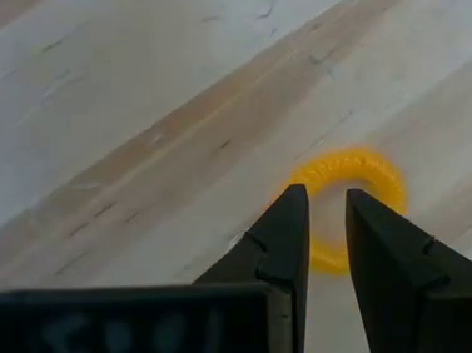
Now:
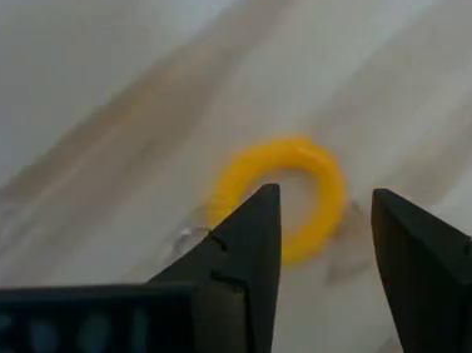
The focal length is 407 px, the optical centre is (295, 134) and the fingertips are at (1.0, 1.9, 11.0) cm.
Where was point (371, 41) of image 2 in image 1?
[449, 63]
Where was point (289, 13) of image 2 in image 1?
[377, 28]
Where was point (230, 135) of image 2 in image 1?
[302, 143]
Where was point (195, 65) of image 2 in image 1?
[277, 74]
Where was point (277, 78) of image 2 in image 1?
[355, 90]
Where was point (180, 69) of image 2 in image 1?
[262, 76]
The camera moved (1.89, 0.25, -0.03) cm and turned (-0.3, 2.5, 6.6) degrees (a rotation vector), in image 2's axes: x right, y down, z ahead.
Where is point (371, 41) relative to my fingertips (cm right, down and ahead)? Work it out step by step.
In image 1: (449, 63)
Lens distortion: small
With the camera's turn undone = (449, 63) rotated by (0.3, -2.5, -6.6) degrees = (420, 46)
Parallax in x = 420 − 371 = 49 px
Pixels from centre = 420 − 295 = 125 px
Depth = (focal length × move right − pixels from centre × move ahead) ÷ parallax = (407 × 1.89 − 125 × (-0.03)) ÷ 49 = (769.23 − (-3.75)) ÷ 49 = 772.98 ÷ 49 = 15.8 cm
Right of the camera = (x − centre x) × depth ÷ focal length = (371 − 295) × 15.8 ÷ 407 = 3.0 cm
Down from the camera = (y − centre y) × depth ÷ focal length = (41 − 134) × 15.8 ÷ 407 = -3.6 cm
From the fingertips = (right, down, depth) − fingertips = (3.0, -3.6, 15.8) − (1.0, 1.9, 11.0) = (2.0, -5.5, 4.8) cm
Between the fingers? no
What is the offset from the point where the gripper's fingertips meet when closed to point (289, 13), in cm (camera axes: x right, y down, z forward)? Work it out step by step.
In image 1: (377, 28)
Lens distortion: small
With the camera's turn undone = (377, 28) rotated by (0.3, -2.5, -6.6) degrees = (346, 19)
Parallax in x = 346 − 289 = 57 px
Pixels from centre = 346 − 295 = 51 px
Depth = (focal length × move right − pixels from centre × move ahead) ÷ parallax = (407 × 1.89 − 51 × (-0.03)) ÷ 57 = (769.23 − (-1.53)) ÷ 57 = 770.76 ÷ 57 = 13.5 cm
Right of the camera = (x − centre x) × depth ÷ focal length = (289 − 295) × 13.5 ÷ 407 = -0.2 cm
Down from the camera = (y − centre y) × depth ÷ focal length = (13 − 134) × 13.5 ÷ 407 = -4.0 cm
From the fingertips = (right, down, depth) − fingertips = (-0.2, -4.0, 13.5) − (1.0, 1.9, 11.0) = (-1.2, -5.9, 2.5) cm
Between the fingers? no
